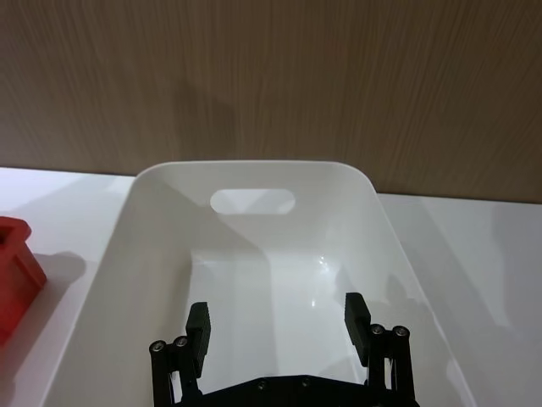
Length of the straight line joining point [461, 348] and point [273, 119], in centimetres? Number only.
30.0
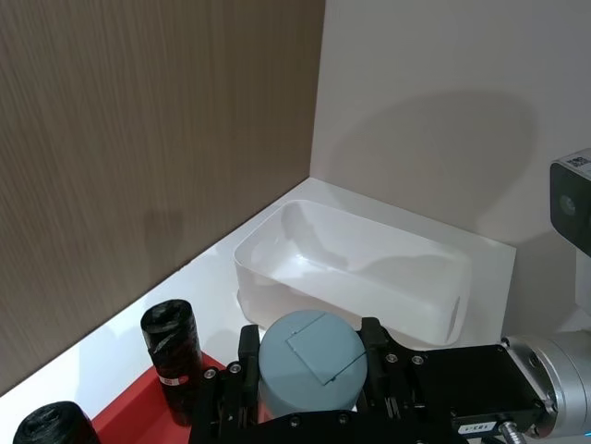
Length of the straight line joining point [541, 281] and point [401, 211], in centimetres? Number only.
32.0
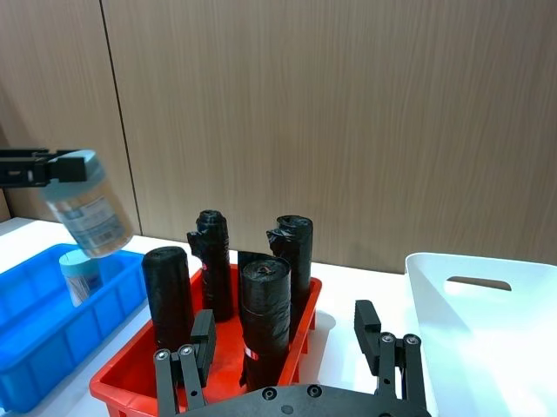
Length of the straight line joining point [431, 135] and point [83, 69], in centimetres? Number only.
65.1
